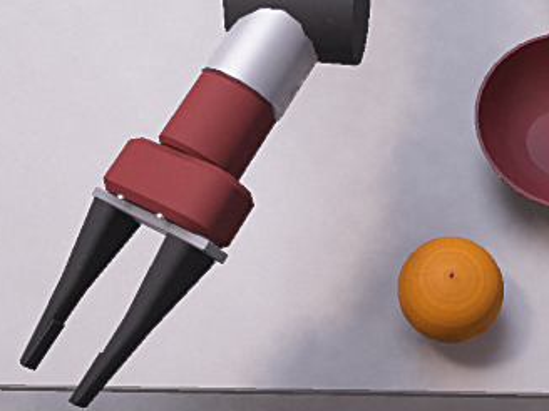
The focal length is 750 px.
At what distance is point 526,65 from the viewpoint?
2.067ft

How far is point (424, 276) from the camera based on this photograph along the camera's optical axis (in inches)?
21.39

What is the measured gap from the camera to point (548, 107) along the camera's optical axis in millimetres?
642

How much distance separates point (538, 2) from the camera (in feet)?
2.253

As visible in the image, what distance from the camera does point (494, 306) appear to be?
1.774 ft

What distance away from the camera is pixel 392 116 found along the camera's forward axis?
0.675 metres

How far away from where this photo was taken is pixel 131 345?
1.303 feet

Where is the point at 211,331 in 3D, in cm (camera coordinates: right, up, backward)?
(-5.0, -10.5, -63.8)

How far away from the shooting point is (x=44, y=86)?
75.9 cm

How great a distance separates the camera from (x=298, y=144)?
26.89 inches
